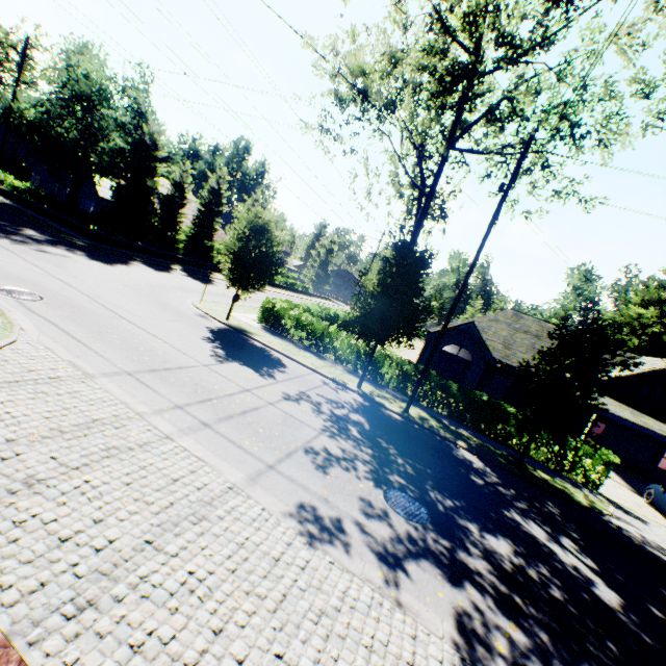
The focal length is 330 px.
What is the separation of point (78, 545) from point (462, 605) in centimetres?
575

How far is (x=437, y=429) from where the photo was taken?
45.9 ft

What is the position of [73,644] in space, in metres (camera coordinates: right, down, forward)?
(-2.47, 2.97, 3.17)

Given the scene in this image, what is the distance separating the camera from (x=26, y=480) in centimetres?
456

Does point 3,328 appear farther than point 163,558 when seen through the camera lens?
Yes

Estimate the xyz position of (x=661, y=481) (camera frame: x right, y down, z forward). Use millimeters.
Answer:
(21290, 9616, 21594)

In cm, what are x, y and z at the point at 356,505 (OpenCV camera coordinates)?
(49, 360, 695)

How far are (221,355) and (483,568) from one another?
10089 millimetres

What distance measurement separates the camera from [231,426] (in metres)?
8.01

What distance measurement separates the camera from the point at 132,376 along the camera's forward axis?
331 inches

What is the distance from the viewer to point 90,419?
6.21 m

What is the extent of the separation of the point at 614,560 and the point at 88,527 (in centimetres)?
1248

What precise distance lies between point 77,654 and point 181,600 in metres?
0.99

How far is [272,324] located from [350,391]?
766cm

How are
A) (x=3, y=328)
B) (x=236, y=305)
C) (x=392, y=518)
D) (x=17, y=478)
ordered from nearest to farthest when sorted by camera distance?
(x=17, y=478) → (x=392, y=518) → (x=3, y=328) → (x=236, y=305)

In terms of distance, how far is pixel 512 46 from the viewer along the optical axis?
1287cm

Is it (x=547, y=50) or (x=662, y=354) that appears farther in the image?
(x=662, y=354)

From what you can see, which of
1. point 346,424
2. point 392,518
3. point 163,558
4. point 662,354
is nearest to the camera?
point 163,558

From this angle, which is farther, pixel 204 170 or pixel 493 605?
pixel 204 170

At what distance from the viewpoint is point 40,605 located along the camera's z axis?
3.36 metres

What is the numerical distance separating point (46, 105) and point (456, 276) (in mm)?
73640

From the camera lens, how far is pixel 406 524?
6.98 meters

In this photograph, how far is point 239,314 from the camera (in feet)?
68.0
